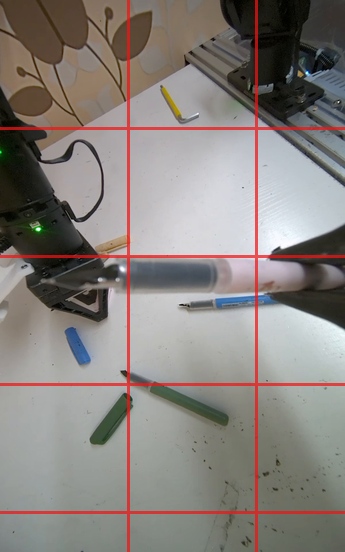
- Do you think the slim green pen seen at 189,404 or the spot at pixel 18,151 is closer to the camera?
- Should be the spot at pixel 18,151.
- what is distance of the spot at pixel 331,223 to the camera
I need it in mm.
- Maybe 235 mm.
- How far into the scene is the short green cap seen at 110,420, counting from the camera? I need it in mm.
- Estimated at 214 mm.
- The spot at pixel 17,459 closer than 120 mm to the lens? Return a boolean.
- False
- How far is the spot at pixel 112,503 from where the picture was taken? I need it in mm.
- Maybe 193 mm.
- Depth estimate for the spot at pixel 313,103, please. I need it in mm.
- Roughly 312 mm.
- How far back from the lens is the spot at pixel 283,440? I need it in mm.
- Its depth is about 175 mm.
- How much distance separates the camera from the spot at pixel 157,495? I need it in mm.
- Depth: 186 mm.
